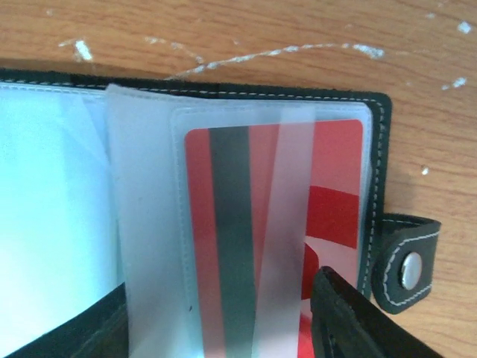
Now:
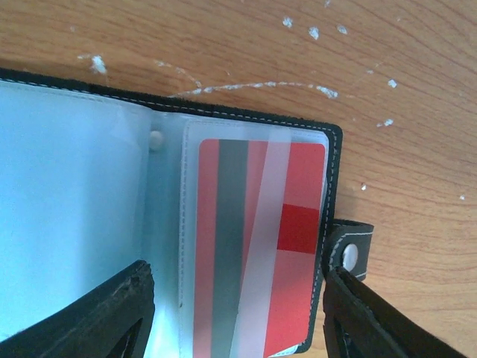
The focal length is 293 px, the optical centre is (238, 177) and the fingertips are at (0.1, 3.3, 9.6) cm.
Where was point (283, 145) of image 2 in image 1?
[303, 127]
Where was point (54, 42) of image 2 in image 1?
[31, 30]
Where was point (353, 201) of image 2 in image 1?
[410, 190]
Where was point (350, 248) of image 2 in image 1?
[412, 259]
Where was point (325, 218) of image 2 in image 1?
[371, 213]
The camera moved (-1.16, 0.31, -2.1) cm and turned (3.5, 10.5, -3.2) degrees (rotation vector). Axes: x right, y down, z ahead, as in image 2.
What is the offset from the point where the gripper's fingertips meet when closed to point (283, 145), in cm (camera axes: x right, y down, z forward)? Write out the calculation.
In image 1: (303, 127)
Lens distortion: small
Corrected for the turn = (303, 127) rotated by (-3.5, -10.5, 3.2) degrees = (250, 148)
Shift in x = 250 - 283 = -33 px
Pixels from centre = 250 - 238 = 12 px
Depth = (focal length * move right - pixels from centre * move ahead) / shift = (293 * (-1.16) - 12 * (-2.1)) / (-33) = (-339.88 - (-25.2)) / (-33) = -314.68 / (-33) = 9.5 cm
Right of the camera = (x - centre x) * depth / focal length = (283 - 238) * 9.5 / 293 = 1.5 cm
Down from the camera = (y - centre y) * depth / focal length = (145 - 177) * 9.5 / 293 = -1.0 cm
From the fingertips = (right, down, depth) - fingertips = (1.5, -1.0, 9.5) - (0.1, 3.3, 9.6) = (1.4, -4.3, -0.1) cm
Between the fingers? no
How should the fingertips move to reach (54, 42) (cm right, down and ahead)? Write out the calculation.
In image 1: (31, 30)
Lens distortion: small
Corrected for the turn = (31, 30) rotated by (-3.5, -10.5, 3.2) degrees = (-44, 16)
Shift in x = -44 - 54 = -98 px
Pixels from centre = -44 - 238 = -282 px
Depth = (focal length * move right - pixels from centre * move ahead) / shift = (293 * (-1.16) - (-282) * (-2.1)) / (-98) = (-339.88 - 592.2) / (-98) = -932.08 / (-98) = 9.5 cm
Right of the camera: about -6.1 cm
Down from the camera: about -4.5 cm
From the fingertips = (right, down, depth) - fingertips = (-6.1, -4.5, 9.5) - (0.1, 3.3, 9.6) = (-6.2, -7.8, -0.1) cm
Between the fingers? no
